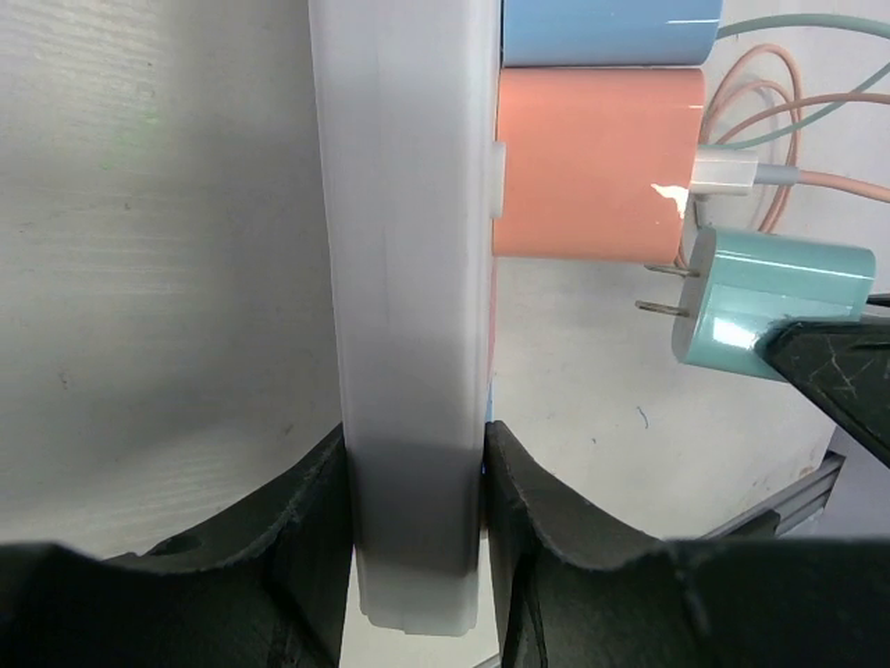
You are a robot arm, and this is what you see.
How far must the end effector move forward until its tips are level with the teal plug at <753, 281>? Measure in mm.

Approximately 31 mm.

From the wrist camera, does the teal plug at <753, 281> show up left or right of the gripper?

Going by the photo, right.

